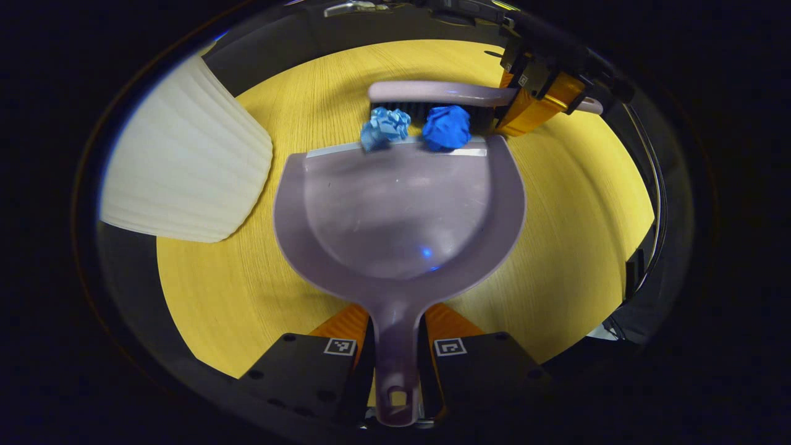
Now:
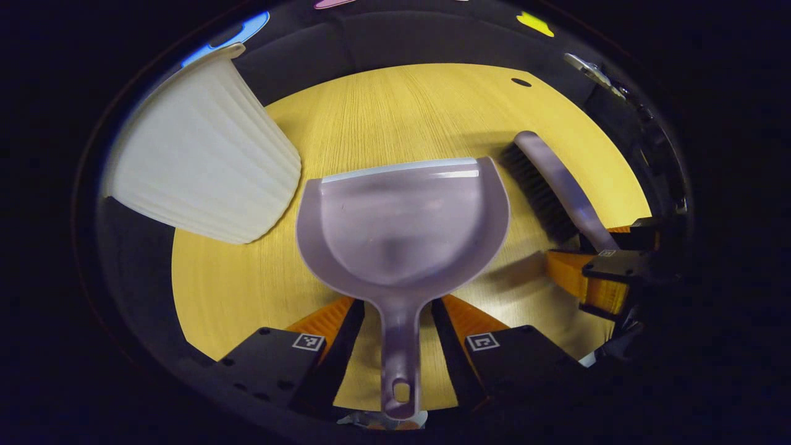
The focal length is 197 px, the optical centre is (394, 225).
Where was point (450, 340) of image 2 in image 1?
on the gripper
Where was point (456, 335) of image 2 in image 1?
on the gripper
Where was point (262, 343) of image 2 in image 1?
on the gripper
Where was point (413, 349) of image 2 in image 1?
on the gripper
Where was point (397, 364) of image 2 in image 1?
on the gripper
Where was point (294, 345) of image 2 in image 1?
on the gripper
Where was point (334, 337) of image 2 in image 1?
on the gripper
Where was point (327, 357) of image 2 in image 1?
on the gripper
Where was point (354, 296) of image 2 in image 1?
on the gripper
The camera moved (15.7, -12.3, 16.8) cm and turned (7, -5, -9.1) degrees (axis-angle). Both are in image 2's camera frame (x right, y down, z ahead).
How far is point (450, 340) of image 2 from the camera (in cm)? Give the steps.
In image 1: it moves with the camera, so can't triangulate
Depth by eye ~ 8.5 cm
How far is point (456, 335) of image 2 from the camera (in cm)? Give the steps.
In image 1: it moves with the camera, so can't triangulate
Depth by eye ~ 8.1 cm
